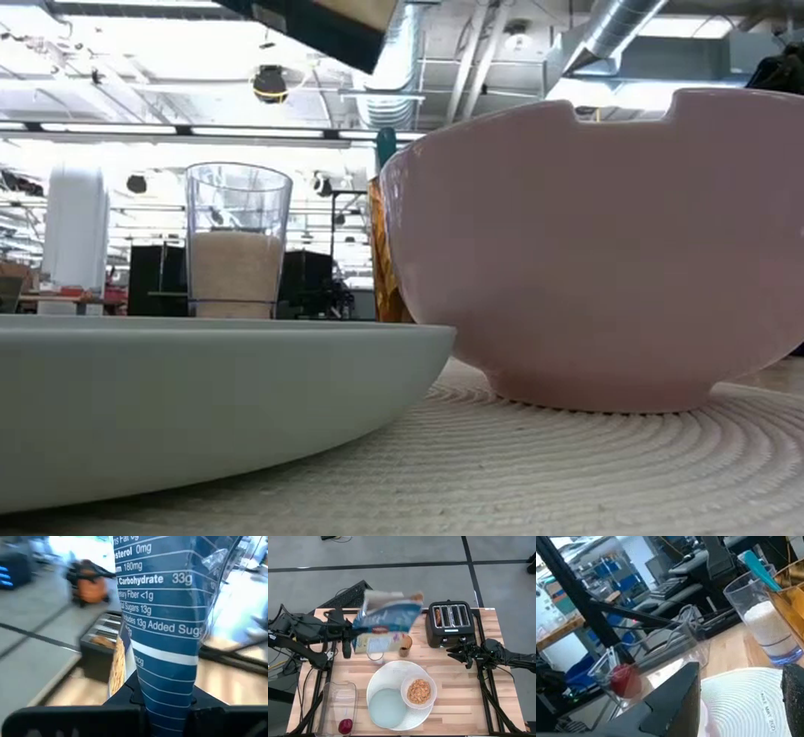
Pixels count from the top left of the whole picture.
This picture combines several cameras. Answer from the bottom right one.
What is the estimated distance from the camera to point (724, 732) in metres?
0.406

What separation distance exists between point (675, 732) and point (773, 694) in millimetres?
378

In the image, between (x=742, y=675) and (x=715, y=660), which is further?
(x=715, y=660)

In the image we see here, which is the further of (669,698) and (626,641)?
(626,641)

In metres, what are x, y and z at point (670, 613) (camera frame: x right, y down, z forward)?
(0.009, -0.104, 1.328)

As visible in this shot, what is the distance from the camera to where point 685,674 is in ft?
0.309

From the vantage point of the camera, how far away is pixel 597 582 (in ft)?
16.995

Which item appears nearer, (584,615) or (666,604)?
(584,615)

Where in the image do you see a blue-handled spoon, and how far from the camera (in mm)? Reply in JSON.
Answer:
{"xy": [755, 566], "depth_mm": 319}

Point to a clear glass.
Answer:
(763, 619)

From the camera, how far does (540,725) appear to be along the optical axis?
3137 mm

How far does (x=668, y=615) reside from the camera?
133.2 centimetres

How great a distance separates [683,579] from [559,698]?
790 mm

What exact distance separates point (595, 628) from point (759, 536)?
35.02 inches

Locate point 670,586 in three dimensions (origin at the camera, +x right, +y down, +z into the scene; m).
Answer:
(0.005, -0.256, 1.533)

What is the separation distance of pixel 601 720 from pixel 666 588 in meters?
0.922

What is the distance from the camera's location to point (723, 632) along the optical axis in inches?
31.07

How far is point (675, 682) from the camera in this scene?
3.47 inches

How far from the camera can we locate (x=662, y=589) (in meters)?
1.558
